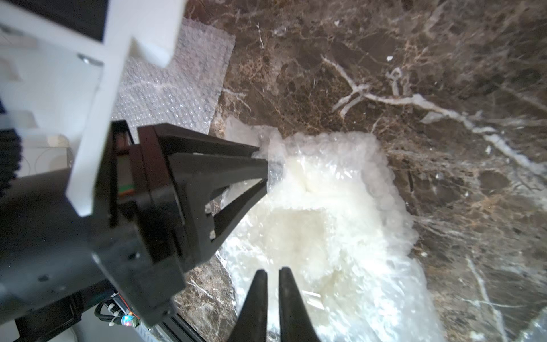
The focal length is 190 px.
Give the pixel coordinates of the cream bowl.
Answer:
(307, 207)

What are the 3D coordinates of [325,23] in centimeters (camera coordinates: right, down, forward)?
(4.8, -12.4, 17.4)

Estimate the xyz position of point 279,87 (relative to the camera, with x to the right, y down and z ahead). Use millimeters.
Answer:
(7, -81, 201)

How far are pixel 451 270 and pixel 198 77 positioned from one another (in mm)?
315

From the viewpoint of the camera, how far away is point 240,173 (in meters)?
0.117

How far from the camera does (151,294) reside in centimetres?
8.2

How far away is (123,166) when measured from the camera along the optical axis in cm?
9.1

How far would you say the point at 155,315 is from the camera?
9.0 centimetres

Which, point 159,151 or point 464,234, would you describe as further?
point 464,234

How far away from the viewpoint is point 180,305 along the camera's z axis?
1.075ft

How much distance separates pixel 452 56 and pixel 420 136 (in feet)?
0.183

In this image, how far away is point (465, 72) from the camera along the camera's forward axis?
137 mm

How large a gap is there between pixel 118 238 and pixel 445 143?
207 mm

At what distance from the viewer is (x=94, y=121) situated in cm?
6.5

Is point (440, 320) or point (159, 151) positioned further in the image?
point (440, 320)

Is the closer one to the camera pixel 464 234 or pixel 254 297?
pixel 254 297

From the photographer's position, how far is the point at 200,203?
99 millimetres

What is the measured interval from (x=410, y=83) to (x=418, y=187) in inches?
3.08
